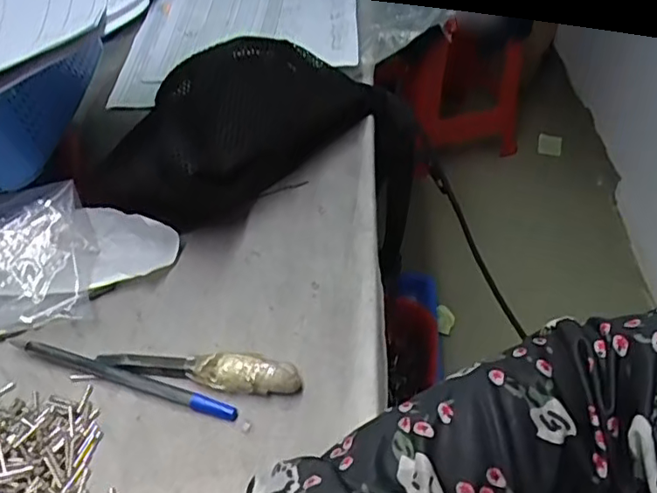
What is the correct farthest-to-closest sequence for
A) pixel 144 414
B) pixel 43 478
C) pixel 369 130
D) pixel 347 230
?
1. pixel 369 130
2. pixel 347 230
3. pixel 144 414
4. pixel 43 478

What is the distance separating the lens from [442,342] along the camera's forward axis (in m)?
1.215

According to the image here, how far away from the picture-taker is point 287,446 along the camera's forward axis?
0.295 meters

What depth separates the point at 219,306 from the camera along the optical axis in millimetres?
360

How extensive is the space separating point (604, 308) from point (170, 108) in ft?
5.057

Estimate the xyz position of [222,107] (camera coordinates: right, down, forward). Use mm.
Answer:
(-71, -92, 392)

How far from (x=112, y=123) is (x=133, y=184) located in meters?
0.167

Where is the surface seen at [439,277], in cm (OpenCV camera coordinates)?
(20.9, 5.9, 111.4)

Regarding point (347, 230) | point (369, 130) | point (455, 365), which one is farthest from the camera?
point (455, 365)

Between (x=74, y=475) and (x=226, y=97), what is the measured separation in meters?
0.246

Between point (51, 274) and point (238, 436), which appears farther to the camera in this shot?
point (51, 274)

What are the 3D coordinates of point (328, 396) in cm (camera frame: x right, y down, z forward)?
(0.0, 8.0, 31.5)

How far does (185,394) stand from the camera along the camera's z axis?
313mm

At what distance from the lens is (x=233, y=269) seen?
38.2 cm

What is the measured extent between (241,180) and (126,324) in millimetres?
125

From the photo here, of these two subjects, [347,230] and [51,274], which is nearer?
[51,274]

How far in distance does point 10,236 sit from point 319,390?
21.2 centimetres

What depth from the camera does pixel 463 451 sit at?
235 millimetres

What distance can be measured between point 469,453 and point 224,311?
0.579 feet

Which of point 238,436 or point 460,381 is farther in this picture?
point 238,436

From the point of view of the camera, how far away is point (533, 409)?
0.244 meters

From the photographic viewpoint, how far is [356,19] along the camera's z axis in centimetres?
59.4

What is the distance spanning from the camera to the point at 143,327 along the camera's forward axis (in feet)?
1.155
